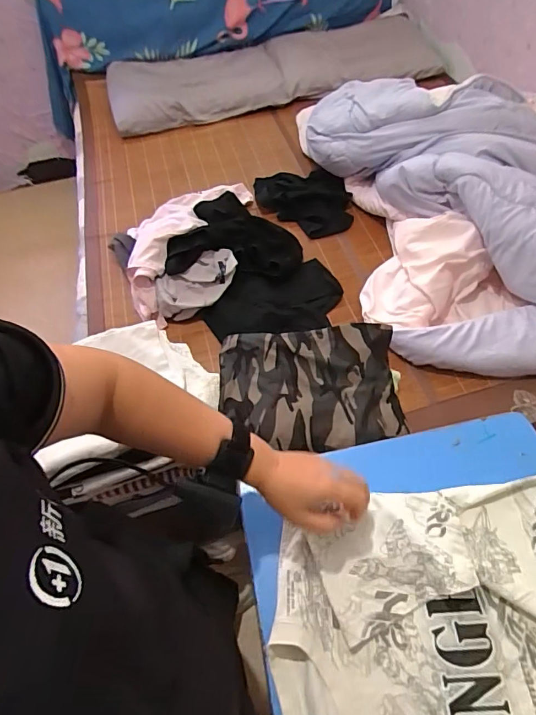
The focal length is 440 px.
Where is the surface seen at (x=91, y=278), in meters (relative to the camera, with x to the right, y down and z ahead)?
(-0.520, -0.236, 1.295)

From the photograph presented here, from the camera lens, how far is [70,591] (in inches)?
7.66

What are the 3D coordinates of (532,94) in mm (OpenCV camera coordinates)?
(854, -848, 1361)

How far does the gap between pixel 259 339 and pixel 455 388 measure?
483 mm

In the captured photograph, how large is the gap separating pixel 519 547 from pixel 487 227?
771mm

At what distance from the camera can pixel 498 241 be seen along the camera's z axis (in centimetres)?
100.3

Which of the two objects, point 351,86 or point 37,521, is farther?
point 351,86

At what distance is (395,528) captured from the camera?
0.519m

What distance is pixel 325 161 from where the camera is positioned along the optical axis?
1368 mm

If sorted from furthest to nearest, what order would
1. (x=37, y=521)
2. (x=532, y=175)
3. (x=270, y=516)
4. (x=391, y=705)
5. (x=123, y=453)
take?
(x=532, y=175), (x=123, y=453), (x=270, y=516), (x=391, y=705), (x=37, y=521)

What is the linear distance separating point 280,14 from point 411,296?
63.83 inches

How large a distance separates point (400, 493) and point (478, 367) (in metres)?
0.569

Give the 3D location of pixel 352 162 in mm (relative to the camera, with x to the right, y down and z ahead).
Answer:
(257, -593, 1300)

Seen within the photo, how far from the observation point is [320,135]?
1331 millimetres

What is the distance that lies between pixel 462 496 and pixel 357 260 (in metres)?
0.874

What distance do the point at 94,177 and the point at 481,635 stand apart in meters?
1.742

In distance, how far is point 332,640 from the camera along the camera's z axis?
485 mm

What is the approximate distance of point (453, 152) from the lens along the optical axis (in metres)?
1.089

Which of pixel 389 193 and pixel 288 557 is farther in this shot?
pixel 389 193

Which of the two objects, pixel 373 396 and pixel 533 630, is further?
pixel 373 396

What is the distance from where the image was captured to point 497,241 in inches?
39.58

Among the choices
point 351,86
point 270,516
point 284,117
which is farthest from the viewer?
point 284,117

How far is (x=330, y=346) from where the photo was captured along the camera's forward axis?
856mm
